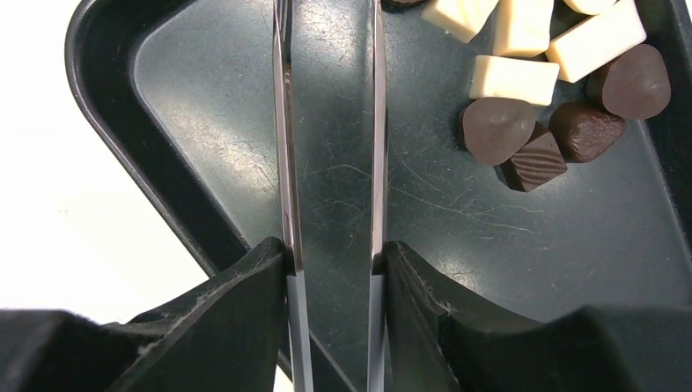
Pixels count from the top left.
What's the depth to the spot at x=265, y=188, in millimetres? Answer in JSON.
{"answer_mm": 198}

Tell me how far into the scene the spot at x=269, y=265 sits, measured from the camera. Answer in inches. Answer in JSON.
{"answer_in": 4.0}

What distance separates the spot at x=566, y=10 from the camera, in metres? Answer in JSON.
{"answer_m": 0.173}

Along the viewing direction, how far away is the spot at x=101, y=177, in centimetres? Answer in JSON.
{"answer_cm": 19.4}

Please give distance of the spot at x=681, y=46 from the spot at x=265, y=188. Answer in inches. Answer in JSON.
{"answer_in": 7.8}

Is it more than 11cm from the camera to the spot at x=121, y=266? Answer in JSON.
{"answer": true}

